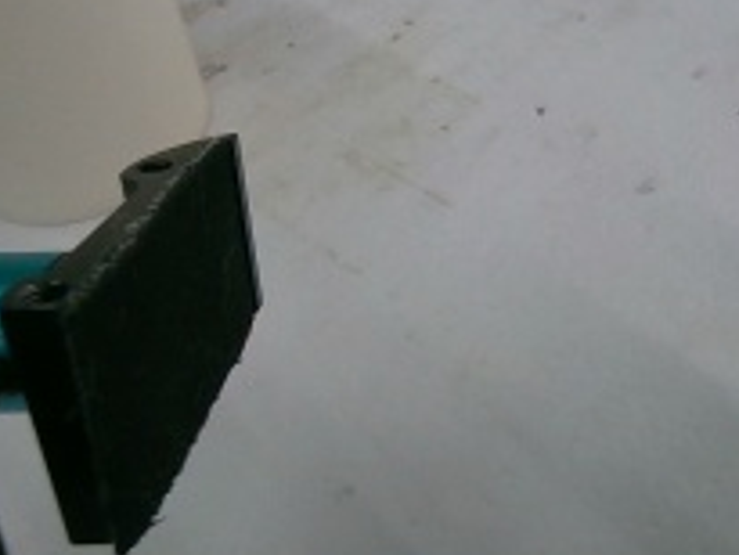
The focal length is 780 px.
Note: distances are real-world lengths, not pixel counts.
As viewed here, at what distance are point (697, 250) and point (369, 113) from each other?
0.079 meters

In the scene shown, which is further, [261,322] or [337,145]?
[337,145]

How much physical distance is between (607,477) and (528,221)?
53mm

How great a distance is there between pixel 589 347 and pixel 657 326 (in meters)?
0.013

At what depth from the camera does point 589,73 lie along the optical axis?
0.171m

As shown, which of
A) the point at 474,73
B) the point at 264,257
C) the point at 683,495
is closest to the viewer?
the point at 683,495

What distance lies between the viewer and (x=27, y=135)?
0.508 feet

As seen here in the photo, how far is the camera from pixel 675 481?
0.373 ft

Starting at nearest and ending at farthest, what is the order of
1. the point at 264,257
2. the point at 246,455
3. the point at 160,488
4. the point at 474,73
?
the point at 160,488 < the point at 246,455 < the point at 264,257 < the point at 474,73

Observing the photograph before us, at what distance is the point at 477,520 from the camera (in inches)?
4.63

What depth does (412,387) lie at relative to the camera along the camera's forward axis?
0.437 ft

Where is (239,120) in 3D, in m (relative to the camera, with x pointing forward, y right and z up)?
(0.184, -0.029, 0.036)

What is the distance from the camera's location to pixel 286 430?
13.4 centimetres

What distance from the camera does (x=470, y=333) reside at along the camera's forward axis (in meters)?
0.137

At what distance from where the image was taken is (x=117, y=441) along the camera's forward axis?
0.251 feet

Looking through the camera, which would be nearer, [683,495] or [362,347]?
[683,495]

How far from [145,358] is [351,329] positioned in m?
0.064

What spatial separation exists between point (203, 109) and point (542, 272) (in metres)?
0.089

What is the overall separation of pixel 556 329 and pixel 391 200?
46mm

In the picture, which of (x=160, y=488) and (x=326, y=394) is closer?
(x=160, y=488)

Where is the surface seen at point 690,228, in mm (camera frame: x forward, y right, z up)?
(140, 60, 9)

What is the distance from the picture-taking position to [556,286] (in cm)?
13.9

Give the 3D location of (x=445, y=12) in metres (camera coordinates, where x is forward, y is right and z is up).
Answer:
(0.195, 0.019, 0.067)
